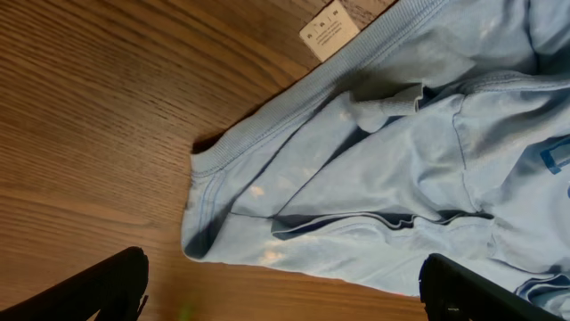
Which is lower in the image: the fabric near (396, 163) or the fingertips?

The fingertips.

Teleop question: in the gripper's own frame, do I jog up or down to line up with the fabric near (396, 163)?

Down.

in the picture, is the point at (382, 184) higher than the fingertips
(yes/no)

Yes.

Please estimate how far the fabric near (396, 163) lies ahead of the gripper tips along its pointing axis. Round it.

12 cm.

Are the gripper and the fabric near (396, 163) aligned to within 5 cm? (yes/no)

No.

